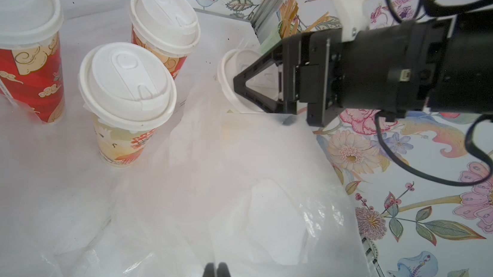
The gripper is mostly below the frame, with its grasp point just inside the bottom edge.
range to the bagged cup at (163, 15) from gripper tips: 26 cm
